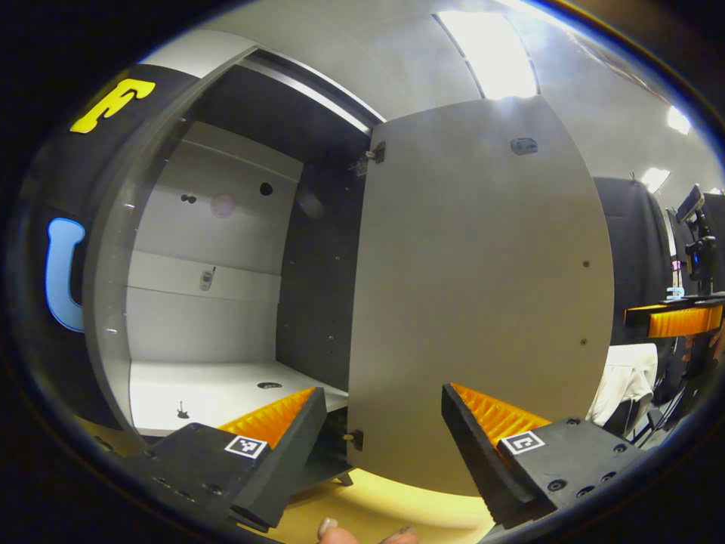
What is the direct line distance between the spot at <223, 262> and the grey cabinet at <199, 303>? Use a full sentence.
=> The actual distance between the spot at <223, 262> and the grey cabinet at <199, 303> is close to 11.4 centimetres.
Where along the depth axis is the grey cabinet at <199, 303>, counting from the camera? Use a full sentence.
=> The distance from the camera to the grey cabinet at <199, 303> is 41.5 centimetres.
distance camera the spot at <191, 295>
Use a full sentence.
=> Measured from the camera, the spot at <191, 295> is 40.3 centimetres away.
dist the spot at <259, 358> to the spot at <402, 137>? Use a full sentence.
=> The direct distance between the spot at <259, 358> and the spot at <402, 137> works out to 63.0 centimetres.
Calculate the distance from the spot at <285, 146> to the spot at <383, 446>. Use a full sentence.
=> The spot at <285, 146> and the spot at <383, 446> are 77.4 centimetres apart.
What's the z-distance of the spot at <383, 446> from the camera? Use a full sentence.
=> Looking through the camera, the spot at <383, 446> is about 29.8 centimetres away.
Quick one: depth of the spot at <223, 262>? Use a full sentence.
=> The spot at <223, 262> is at a depth of 46.6 centimetres.
